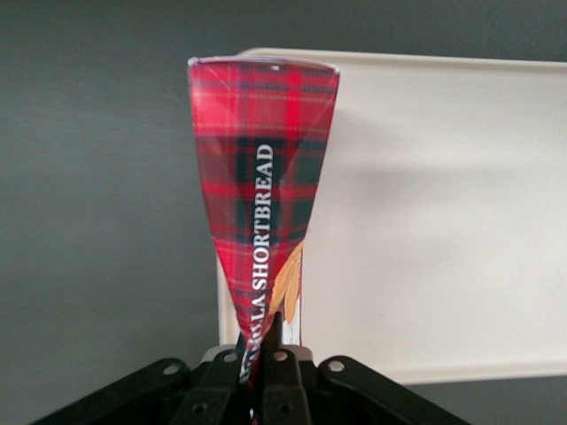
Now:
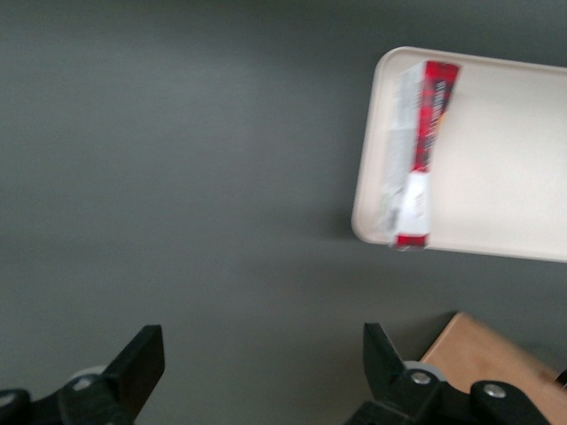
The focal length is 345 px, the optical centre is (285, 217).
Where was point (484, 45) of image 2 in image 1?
[416, 31]
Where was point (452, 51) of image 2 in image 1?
[360, 47]
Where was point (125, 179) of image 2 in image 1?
out of view
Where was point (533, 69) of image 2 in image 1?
[508, 67]
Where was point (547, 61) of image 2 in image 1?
[530, 51]
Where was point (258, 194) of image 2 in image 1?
[50, 335]
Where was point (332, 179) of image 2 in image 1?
[180, 293]
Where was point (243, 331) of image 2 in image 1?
out of view
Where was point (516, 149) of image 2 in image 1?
[492, 204]
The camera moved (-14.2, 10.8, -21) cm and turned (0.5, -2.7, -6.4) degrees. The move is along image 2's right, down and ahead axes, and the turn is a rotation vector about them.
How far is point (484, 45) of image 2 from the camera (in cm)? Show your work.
In image 1: (416, 31)
Lens distortion: small
Without the rotation = (416, 31) rotated by (-0.5, 2.7, 6.4) degrees = (455, 48)
Parallax in x = 455 - 484 = -29 px
Pixels from centre = 455 - 285 = 170 px
Depth = (focal length × move right - pixels from centre × move ahead) / parallax = (345 × (-14.2) - 170 × (-21)) / (-29) = (-4899 - (-3570)) / (-29) = -1329 / (-29) = 45.8 cm
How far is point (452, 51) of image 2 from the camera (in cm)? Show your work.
In image 1: (360, 47)
Lens distortion: small
Without the rotation = (360, 47) rotated by (-0.5, 2.7, 6.4) degrees = (395, 59)
Parallax in x = 395 - 452 = -57 px
Pixels from centre = 395 - 285 = 110 px
Depth = (focal length × move right - pixels from centre × move ahead) / parallax = (345 × (-14.2) - 110 × (-21)) / (-57) = (-4899 - (-2310)) / (-57) = -2589 / (-57) = 45.4 cm
